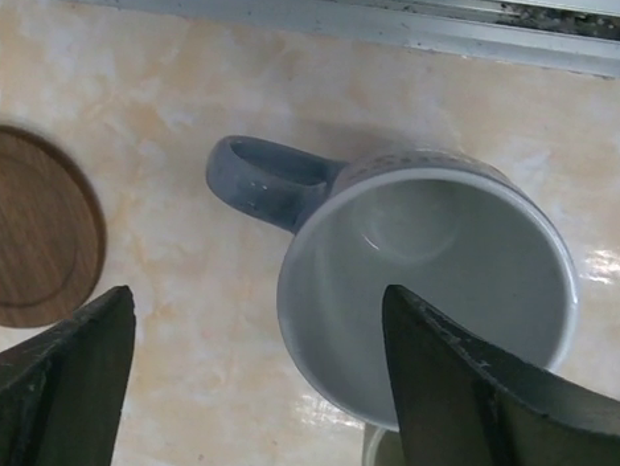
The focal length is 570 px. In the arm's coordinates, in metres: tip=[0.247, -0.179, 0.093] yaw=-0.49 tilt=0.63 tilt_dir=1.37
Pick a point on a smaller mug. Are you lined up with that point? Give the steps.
Smaller mug: pixel (411, 219)
Spot straight below the gripper: (302, 217)
Offset right in the image ≈ 0.041 m
Offset up in the image ≈ 0.002 m
Image right, in the arm's axes = (cos(yaw), sin(yaw)) = (cos(-0.49), sin(-0.49)) = (0.882, -0.471)
Image up, in the arm's axes = (-sin(yaw), cos(yaw)) = (0.471, 0.882)
Move = offset right · image right + offset up · image up = 0.041 · (0.882, -0.471) + 0.002 · (0.471, 0.882) = (0.037, -0.018) m
New position = tip + move = (0.247, -0.179) + (0.037, -0.018) = (0.284, -0.197) m
Length of the move = √(0.037² + (-0.018)²) = 0.041 m
Lined up (within 0.02 m)? 0.041 ≥ 0.02, so no
